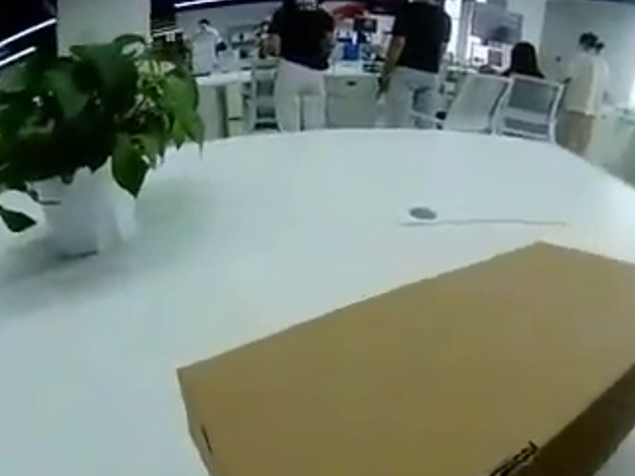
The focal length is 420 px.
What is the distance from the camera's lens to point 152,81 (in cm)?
50.6

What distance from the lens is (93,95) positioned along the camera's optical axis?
1.341 ft

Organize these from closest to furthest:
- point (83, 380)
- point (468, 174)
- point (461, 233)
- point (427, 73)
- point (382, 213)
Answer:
1. point (83, 380)
2. point (461, 233)
3. point (382, 213)
4. point (468, 174)
5. point (427, 73)

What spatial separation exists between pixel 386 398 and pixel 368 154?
782mm

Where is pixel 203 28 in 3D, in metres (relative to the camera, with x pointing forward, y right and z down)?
(5.034, -1.624, -2.928)

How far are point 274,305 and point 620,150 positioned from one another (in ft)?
15.004

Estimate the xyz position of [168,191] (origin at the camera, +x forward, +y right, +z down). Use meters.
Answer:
(0.724, -0.272, -0.094)

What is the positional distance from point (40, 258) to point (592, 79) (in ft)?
11.359

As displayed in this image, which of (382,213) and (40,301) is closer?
(40,301)

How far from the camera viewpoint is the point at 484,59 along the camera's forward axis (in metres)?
3.204

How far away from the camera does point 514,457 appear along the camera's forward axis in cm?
9.0

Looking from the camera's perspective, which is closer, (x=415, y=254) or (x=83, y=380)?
(x=83, y=380)

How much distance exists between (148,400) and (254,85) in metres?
2.850

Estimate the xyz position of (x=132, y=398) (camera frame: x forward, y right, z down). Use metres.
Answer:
(0.301, -0.158, 0.122)

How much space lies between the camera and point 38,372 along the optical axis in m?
0.330

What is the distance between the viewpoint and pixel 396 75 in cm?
254.0

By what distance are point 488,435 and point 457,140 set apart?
102.3 cm

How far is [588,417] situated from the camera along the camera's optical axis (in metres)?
0.106

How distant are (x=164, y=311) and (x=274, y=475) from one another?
0.332m

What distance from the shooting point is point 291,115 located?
2.732 m

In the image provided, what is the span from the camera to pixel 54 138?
402 mm

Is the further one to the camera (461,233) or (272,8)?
(272,8)

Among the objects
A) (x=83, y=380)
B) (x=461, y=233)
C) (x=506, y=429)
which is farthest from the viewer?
(x=461, y=233)
